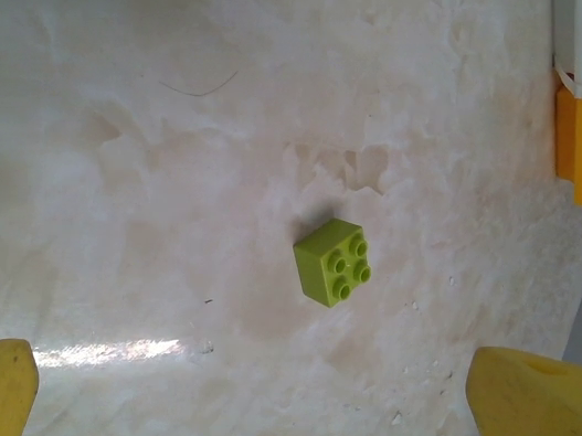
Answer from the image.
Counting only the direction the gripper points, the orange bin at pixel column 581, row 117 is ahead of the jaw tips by 0.291 m.
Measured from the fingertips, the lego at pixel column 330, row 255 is 0.121 m away.
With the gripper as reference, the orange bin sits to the right.
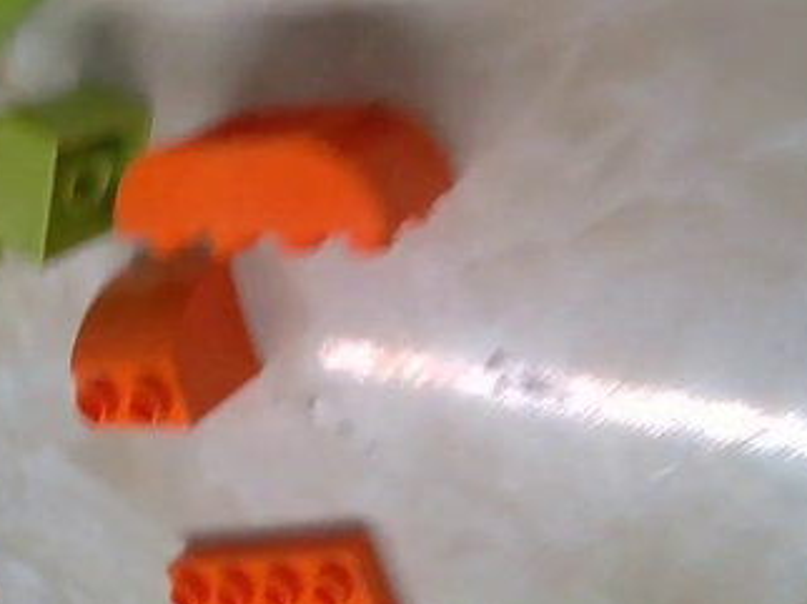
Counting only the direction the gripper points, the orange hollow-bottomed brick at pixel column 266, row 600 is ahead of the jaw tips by 0.114 m.
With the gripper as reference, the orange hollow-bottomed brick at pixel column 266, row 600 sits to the left.
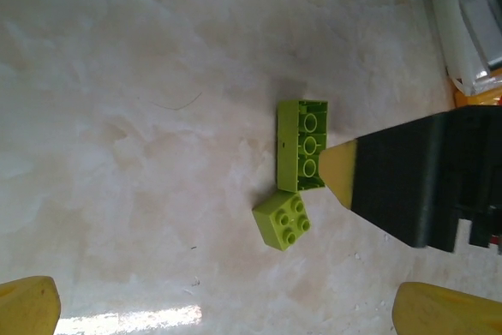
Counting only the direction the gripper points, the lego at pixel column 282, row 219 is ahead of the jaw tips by 0.128 m.
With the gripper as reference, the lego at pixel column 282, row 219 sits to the right.
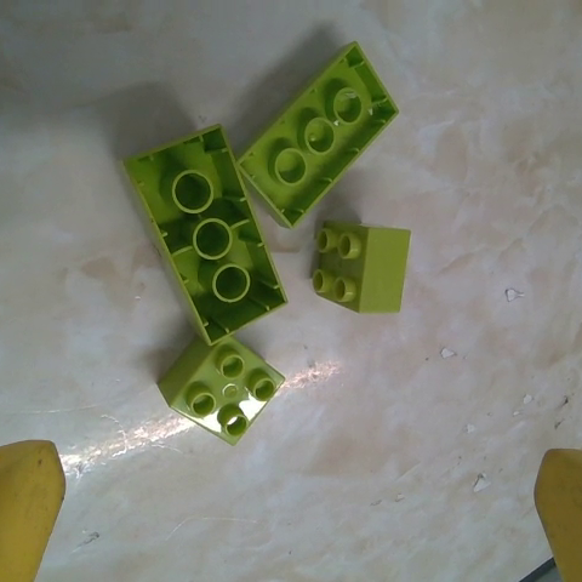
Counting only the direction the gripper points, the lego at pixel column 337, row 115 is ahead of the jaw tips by 0.114 m.
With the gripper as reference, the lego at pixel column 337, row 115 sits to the right.
